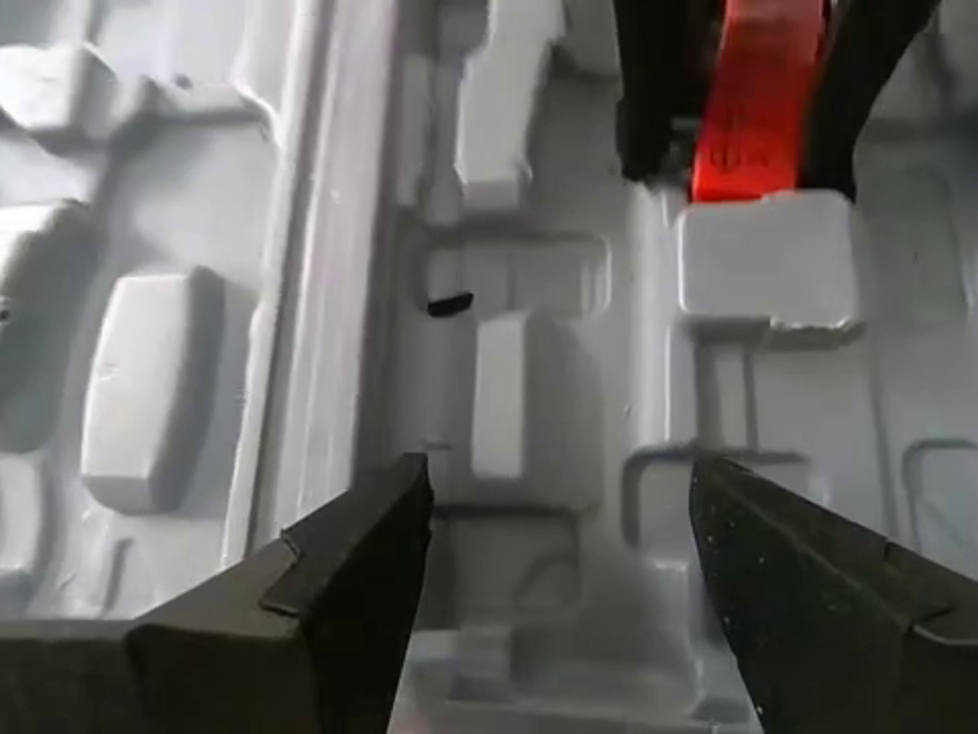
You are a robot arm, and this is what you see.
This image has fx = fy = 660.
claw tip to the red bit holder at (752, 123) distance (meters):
0.072
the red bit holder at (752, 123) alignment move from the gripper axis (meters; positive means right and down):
0.035, -0.057
